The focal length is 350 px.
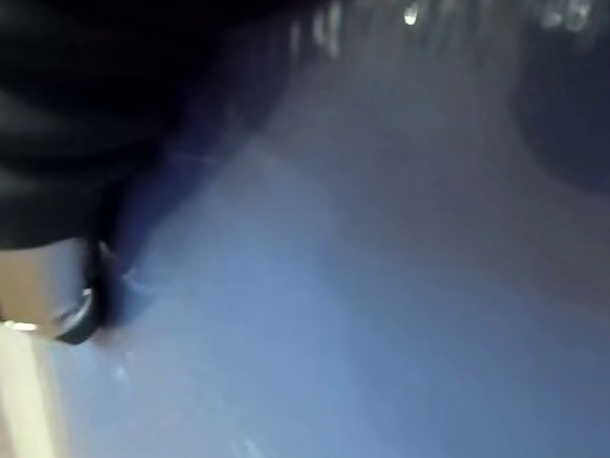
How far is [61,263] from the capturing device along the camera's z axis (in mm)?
123

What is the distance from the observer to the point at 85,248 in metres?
0.126

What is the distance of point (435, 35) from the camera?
0.110 metres

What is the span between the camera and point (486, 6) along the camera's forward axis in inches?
4.13

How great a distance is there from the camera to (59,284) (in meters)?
0.129
